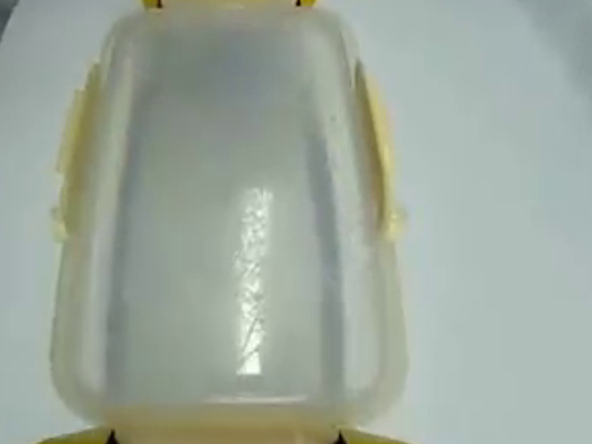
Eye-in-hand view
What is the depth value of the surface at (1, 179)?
21 cm

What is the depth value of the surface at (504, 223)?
25 cm

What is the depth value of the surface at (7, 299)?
19 cm

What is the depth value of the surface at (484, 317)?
22 cm

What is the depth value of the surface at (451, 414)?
20 cm

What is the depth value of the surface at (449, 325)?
21 cm

